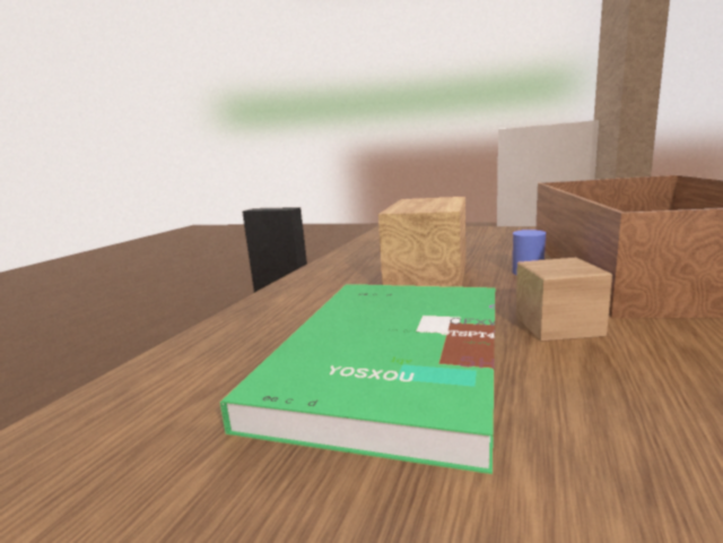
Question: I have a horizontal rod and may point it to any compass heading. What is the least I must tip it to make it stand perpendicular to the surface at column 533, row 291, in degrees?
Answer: 0

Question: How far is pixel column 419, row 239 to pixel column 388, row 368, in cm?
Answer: 18.2

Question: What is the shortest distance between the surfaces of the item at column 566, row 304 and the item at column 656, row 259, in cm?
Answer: 2.1

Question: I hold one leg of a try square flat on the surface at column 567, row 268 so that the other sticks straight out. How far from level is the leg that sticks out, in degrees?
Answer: 90

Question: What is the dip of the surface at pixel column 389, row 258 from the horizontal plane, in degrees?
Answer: 90

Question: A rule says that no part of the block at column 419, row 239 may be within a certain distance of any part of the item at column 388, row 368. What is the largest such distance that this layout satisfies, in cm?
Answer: 3.5

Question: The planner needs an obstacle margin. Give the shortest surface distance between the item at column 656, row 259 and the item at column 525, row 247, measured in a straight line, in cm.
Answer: 2.1

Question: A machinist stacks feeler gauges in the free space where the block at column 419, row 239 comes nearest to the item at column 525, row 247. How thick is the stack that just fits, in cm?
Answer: 4.9

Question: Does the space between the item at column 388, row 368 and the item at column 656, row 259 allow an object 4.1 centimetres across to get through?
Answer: Yep.

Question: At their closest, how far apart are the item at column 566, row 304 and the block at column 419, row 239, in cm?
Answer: 6.9

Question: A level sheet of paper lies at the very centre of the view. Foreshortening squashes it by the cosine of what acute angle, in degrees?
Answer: 74

